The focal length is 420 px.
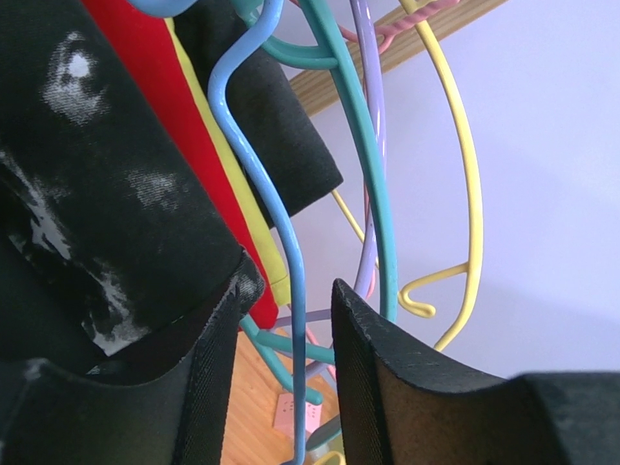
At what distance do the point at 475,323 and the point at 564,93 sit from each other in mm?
388

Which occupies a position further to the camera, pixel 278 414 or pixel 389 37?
pixel 278 414

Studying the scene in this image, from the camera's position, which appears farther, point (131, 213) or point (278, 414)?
point (278, 414)

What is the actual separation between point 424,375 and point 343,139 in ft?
1.80

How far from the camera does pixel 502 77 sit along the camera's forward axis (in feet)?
1.66

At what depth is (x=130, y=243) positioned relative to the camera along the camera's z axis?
170 mm

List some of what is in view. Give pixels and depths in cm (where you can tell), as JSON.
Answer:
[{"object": "red garment", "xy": [159, 87], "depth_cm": 20.7}, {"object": "white-splotched black garment", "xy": [62, 194], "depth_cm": 16.2}, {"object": "light-blue hanger", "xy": [251, 166]}]

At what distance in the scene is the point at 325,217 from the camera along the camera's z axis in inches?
26.94

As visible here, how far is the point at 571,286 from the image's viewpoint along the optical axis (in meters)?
0.64

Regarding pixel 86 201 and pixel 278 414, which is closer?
pixel 86 201

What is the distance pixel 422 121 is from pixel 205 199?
0.44 meters

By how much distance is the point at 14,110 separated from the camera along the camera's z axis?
0.490ft

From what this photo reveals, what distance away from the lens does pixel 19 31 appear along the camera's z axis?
143 mm

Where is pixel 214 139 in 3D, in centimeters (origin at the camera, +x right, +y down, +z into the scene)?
(-5.6, -5.4, 24.2)

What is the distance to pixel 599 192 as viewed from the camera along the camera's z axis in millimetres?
554

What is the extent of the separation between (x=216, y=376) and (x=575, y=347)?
77.3 cm

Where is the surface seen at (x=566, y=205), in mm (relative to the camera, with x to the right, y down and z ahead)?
(340, -36, 573)

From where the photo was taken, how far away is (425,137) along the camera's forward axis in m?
0.57
